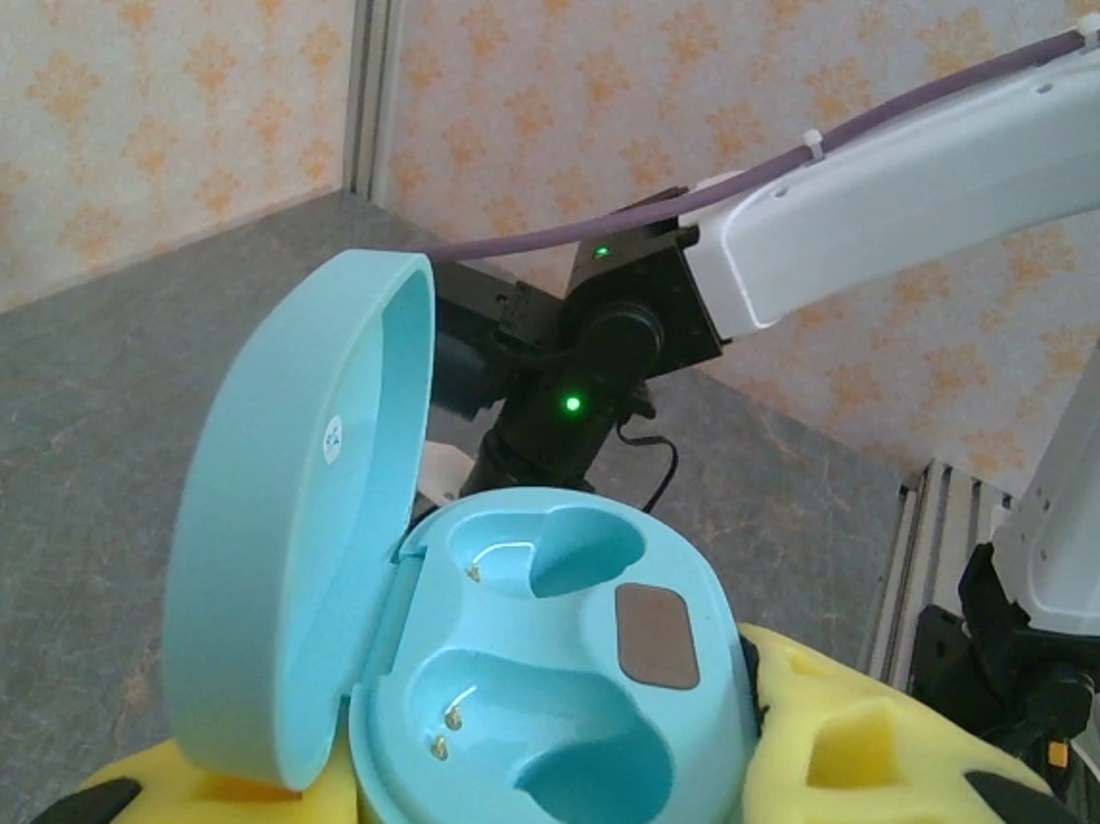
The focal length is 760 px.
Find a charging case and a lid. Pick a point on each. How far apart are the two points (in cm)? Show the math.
Charging case: pixel (524, 660), depth ≈ 7.5 cm
Lid: pixel (294, 512), depth ≈ 5.1 cm
Difference in the image plane ≈ 2.4 cm
Depth difference = 7.5 − 5.1 = 2.4 cm
Total distance = √(difference in the image plane² + depth difference²) = √(2.4² + 2.4²) = 3.4 cm
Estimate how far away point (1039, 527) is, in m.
0.41
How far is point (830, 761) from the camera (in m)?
0.07
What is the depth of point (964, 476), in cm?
74.8
